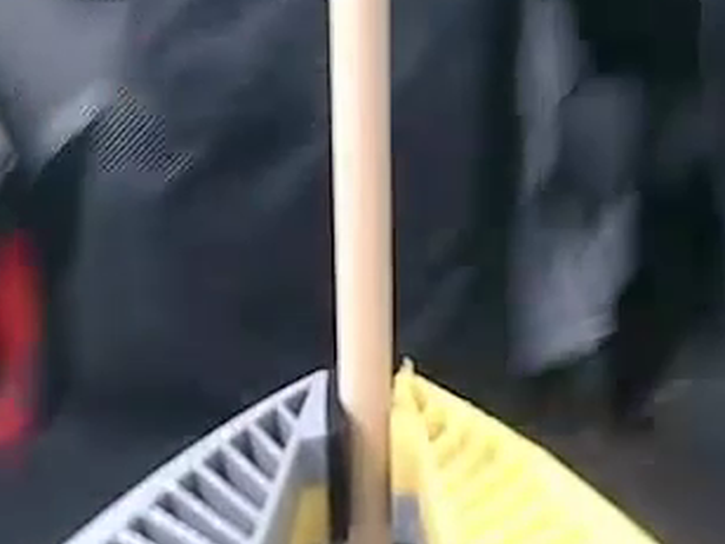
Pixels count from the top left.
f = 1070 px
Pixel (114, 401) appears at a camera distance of 87 cm.
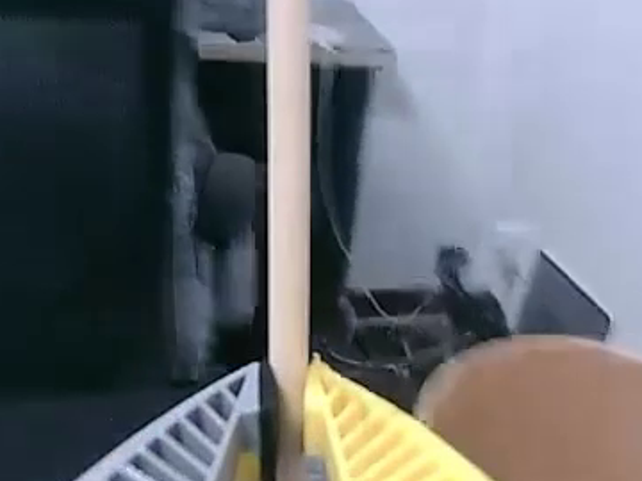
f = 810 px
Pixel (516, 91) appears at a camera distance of 150 cm.
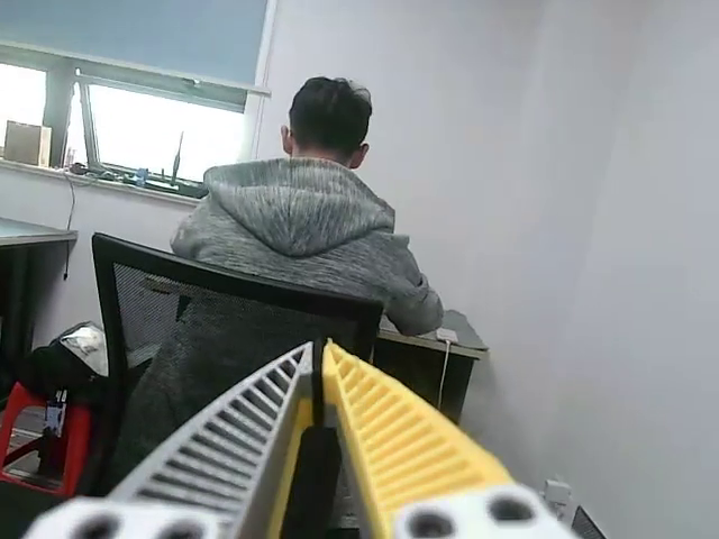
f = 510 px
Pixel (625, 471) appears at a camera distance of 116 cm.
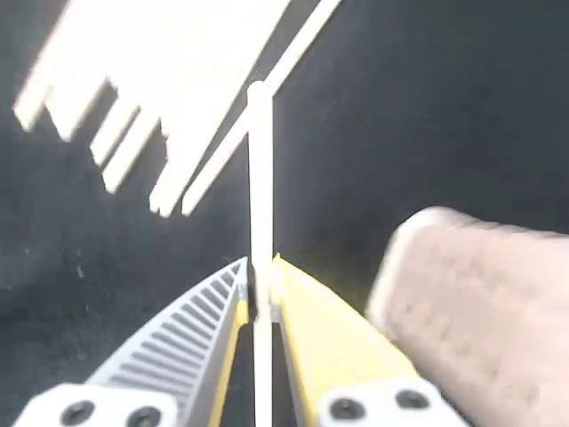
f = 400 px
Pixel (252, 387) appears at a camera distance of 21 cm.
